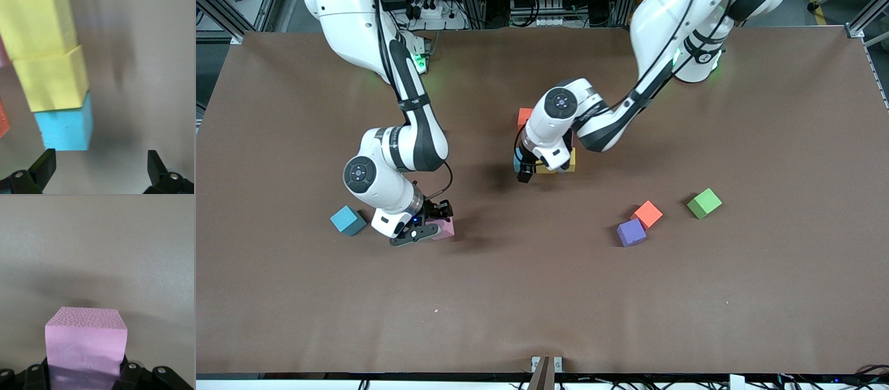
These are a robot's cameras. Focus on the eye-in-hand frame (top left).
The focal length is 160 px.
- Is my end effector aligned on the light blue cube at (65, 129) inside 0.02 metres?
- no
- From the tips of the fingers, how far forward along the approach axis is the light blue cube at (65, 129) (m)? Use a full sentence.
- The gripper's remaining advance to be level with the light blue cube at (65, 129) is 0.03 metres.
